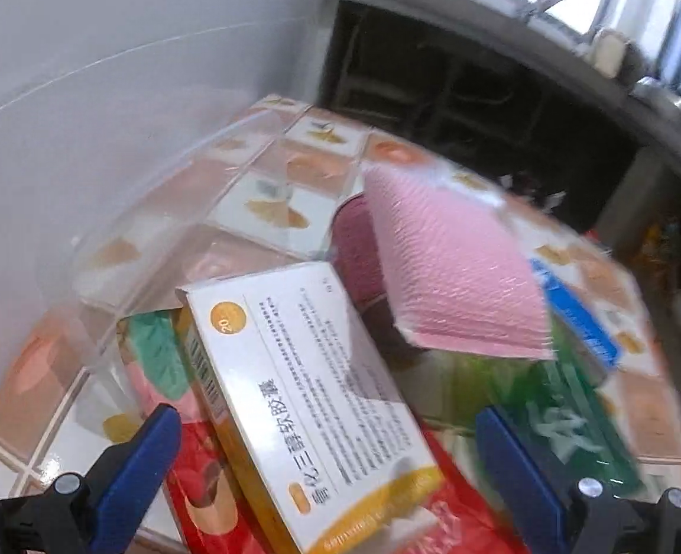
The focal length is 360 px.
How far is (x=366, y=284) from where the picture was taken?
7.37 inches

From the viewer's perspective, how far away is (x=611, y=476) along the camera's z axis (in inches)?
4.34

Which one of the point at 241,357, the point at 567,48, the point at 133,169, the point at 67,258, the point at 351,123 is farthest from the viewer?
the point at 567,48

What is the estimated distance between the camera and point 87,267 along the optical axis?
0.644 feet

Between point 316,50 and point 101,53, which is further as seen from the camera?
point 316,50

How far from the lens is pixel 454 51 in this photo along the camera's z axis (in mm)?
911

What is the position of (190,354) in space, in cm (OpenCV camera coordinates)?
(-6.3, 3.2, 14.2)

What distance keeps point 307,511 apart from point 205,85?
0.414m

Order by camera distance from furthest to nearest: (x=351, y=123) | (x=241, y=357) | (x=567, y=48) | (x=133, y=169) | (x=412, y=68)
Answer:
(x=412, y=68) > (x=567, y=48) > (x=351, y=123) > (x=133, y=169) > (x=241, y=357)

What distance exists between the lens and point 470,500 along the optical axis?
0.517 feet

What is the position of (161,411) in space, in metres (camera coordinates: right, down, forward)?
(-0.052, 0.038, 0.092)

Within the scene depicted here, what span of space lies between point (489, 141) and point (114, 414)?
141.4 centimetres

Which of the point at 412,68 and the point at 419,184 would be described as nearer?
the point at 419,184

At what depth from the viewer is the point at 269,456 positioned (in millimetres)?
114

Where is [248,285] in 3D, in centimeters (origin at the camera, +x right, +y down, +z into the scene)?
(-3.8, 0.3, 14.9)

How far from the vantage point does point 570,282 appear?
35.1cm

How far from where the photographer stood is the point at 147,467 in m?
0.076

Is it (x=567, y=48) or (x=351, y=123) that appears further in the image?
(x=567, y=48)

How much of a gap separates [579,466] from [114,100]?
35.3 cm

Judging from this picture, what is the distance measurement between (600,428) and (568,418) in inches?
0.80

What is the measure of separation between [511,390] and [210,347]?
144 millimetres

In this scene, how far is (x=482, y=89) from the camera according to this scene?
112.2cm

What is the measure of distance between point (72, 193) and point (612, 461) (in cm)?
34.3
